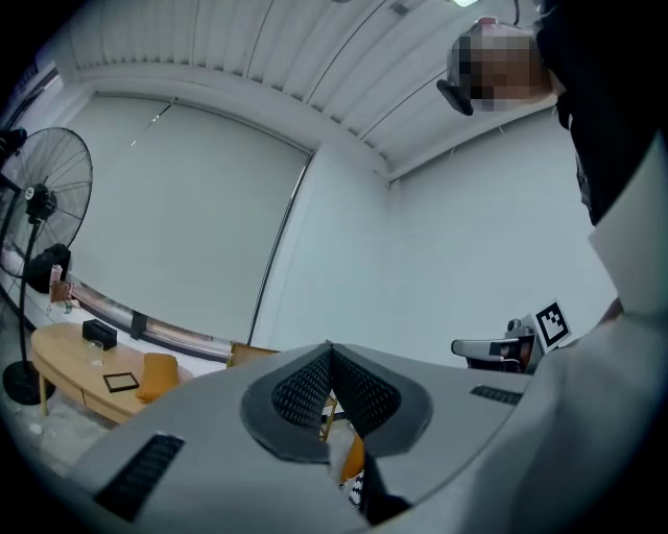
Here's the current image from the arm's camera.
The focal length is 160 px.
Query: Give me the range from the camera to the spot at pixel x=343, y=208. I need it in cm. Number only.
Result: 139.0
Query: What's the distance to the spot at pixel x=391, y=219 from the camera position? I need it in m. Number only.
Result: 1.625
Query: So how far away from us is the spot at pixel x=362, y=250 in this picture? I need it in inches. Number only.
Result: 56.9
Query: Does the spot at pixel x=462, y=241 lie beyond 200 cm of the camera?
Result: no
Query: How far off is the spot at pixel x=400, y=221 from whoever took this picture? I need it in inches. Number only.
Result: 61.8
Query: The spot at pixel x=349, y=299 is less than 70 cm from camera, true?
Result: no
